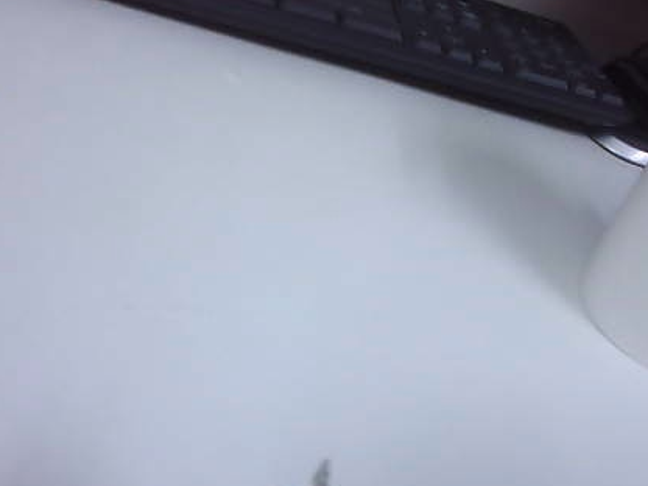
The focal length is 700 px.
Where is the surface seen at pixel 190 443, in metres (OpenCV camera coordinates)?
(-0.035, 0.053, 0.193)

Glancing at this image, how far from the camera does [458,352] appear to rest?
0.252m

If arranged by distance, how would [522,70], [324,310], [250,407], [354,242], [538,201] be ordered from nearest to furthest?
1. [250,407]
2. [324,310]
3. [354,242]
4. [538,201]
5. [522,70]

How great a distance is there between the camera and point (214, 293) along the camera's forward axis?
23.7 cm

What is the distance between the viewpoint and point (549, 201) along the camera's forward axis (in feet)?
1.177

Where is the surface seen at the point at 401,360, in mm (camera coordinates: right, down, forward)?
(26, 40, 240)

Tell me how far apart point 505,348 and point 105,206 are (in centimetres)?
15.3

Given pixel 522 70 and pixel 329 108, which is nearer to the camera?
pixel 329 108

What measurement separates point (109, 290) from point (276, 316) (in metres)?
0.053

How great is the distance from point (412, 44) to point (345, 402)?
24.3 cm

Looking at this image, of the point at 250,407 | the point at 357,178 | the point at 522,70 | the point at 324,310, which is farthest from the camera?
the point at 522,70

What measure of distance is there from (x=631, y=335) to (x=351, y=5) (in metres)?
0.241

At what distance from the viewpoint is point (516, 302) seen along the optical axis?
28.4cm

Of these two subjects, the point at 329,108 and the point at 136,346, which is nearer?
the point at 136,346

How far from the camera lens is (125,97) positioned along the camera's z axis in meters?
0.309

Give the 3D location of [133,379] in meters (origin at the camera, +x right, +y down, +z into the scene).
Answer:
(-0.053, 0.038, 0.203)

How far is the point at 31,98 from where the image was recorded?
0.288m

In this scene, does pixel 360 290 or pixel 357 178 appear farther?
pixel 357 178

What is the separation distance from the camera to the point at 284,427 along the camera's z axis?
0.675 ft

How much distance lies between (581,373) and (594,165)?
18.6cm

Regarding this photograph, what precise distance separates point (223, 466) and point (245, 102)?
19.4 cm

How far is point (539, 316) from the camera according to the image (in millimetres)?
282

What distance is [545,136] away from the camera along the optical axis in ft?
1.376
